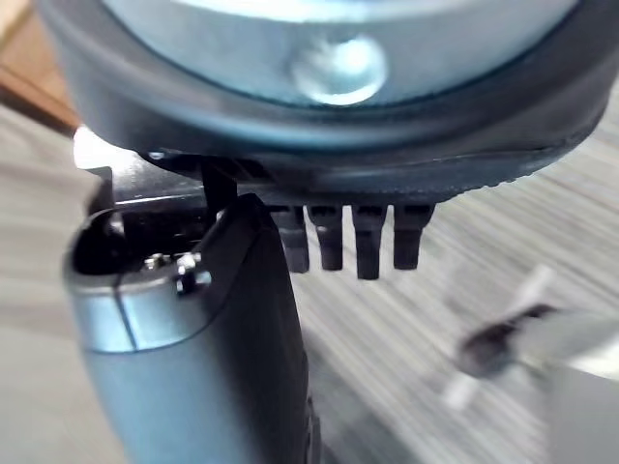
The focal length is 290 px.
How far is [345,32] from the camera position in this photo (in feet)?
0.131

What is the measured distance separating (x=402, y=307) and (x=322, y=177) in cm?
60.3

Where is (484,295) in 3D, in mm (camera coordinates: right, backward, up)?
(327, -567, -115)

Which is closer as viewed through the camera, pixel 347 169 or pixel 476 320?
pixel 347 169

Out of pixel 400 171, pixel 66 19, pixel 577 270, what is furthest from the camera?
pixel 577 270

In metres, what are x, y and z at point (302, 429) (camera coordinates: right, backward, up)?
(-0.003, -0.075, -0.050)

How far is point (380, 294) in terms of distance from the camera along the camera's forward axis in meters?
0.639

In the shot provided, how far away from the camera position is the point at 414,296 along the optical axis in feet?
2.006

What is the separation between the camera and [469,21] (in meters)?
0.040

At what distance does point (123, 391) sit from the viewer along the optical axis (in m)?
0.046

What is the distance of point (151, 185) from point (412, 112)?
0.161 ft

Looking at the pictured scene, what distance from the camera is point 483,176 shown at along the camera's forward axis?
6.4 centimetres

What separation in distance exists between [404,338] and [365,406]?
0.528 feet

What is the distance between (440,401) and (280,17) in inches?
26.23

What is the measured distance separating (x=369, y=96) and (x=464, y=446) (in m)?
0.675

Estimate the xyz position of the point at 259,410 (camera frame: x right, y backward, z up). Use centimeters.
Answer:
(-1.1, -5.7, -3.4)

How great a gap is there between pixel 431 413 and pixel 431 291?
22.9 cm

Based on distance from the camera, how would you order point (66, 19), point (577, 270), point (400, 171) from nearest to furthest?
point (66, 19) < point (400, 171) < point (577, 270)

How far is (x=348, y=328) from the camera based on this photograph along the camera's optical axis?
64.9cm

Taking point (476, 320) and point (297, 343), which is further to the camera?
point (476, 320)

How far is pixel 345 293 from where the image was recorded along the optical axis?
66.8 centimetres

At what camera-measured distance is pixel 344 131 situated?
0.050 metres
